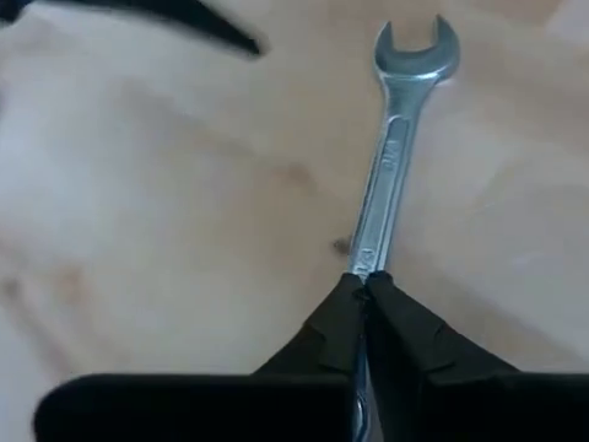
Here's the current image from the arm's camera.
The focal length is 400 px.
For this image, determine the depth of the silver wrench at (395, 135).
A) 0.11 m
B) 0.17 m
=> A
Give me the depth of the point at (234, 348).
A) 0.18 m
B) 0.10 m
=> B
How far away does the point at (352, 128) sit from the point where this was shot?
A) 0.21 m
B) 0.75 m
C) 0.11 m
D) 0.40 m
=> C
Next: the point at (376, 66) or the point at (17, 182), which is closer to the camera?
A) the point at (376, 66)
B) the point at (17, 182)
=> A
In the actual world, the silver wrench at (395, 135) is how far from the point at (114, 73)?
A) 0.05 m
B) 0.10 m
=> B
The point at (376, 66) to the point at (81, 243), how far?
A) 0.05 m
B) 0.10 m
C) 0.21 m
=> B
